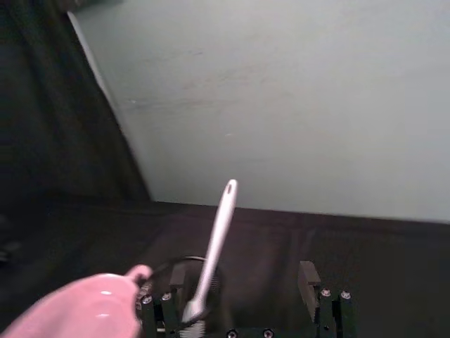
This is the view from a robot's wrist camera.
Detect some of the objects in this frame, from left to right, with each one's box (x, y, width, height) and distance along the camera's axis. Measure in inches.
pink plastic bowl: [2, 265, 149, 73], 14.4 in
white brush: [180, 180, 58, 158], 11.4 in

